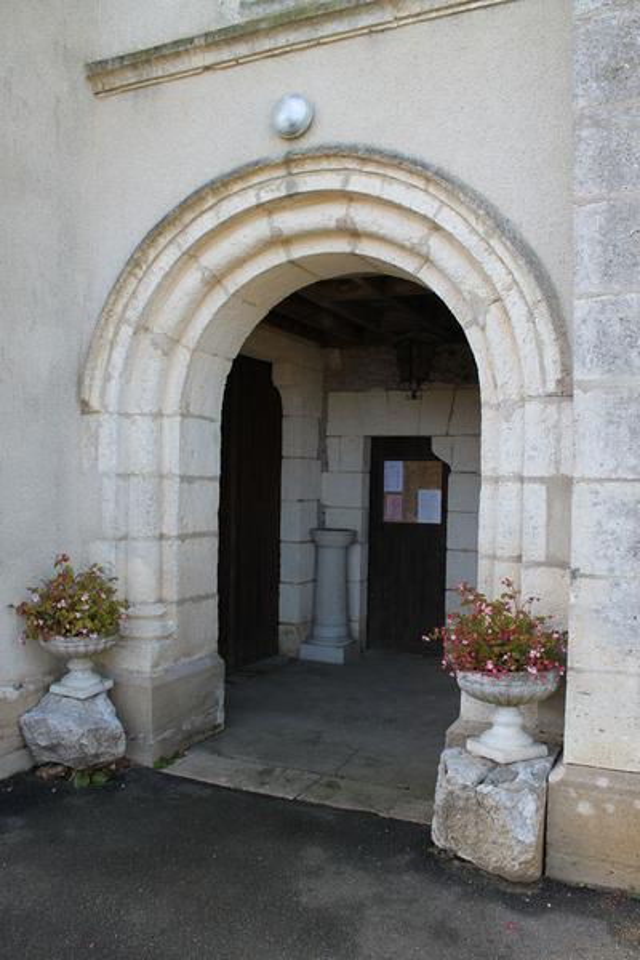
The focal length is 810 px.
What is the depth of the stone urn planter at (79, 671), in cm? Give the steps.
Edges: (41, 643), (115, 643)
Physical size ≈ 32.8 cm
Size in pixels = 115 - 41 = 74 px
Distance = focal length * physical size / size in pixels = 810 * 32.8 / 74 = 359.0 cm
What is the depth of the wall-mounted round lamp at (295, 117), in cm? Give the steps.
Edges: (293, 94), (293, 140)
Physical size ≈ 19.3 cm
Size in pixels = 140 - 94 = 46 px
Distance = focal length * physical size / size in pixels = 810 * 19.3 / 46 = 339.8 cm
